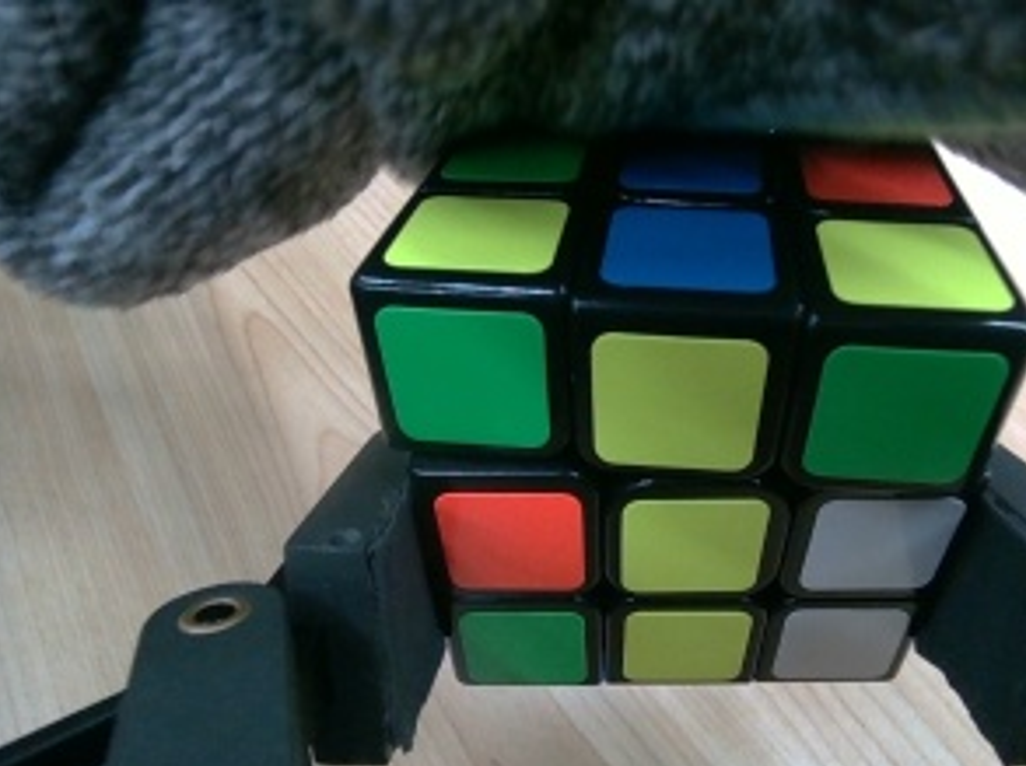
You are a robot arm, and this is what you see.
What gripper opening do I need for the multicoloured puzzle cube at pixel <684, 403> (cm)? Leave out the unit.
5.5
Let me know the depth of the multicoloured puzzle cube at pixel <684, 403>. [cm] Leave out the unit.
6.6
